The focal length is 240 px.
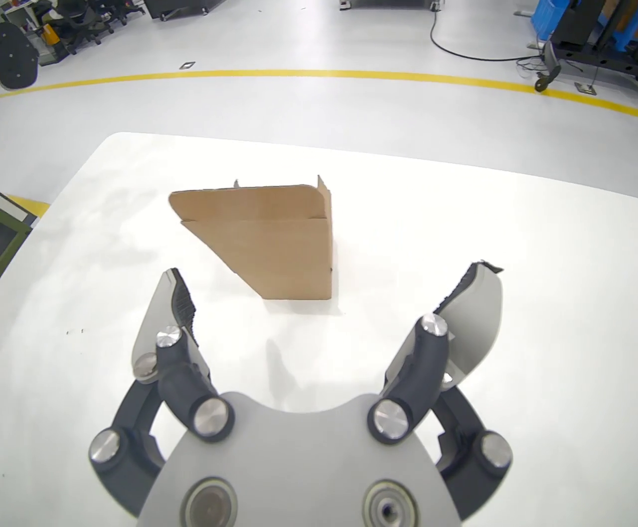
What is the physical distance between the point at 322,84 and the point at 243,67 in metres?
0.674

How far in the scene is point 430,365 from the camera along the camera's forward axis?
0.064m

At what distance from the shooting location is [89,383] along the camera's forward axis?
0.247 m

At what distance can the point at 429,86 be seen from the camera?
4.663 feet

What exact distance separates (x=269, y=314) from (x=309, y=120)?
1386 mm

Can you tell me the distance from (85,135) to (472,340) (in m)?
2.305

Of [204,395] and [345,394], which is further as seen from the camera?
[345,394]

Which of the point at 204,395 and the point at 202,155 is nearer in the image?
the point at 204,395

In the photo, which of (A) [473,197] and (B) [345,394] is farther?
(A) [473,197]

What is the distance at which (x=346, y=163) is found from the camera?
0.346 meters

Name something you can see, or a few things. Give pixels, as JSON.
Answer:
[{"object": "carton", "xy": [269, 244]}]

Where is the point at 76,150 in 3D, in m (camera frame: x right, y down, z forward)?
(-1.542, -0.656, 1.439)

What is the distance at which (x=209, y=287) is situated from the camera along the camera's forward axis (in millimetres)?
284

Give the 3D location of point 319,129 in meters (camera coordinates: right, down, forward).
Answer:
(0.039, -0.686, 1.322)

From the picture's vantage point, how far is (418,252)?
0.273 metres

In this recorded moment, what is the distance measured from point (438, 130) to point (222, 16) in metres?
2.588

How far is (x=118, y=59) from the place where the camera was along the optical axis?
2.044 m

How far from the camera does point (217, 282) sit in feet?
0.937
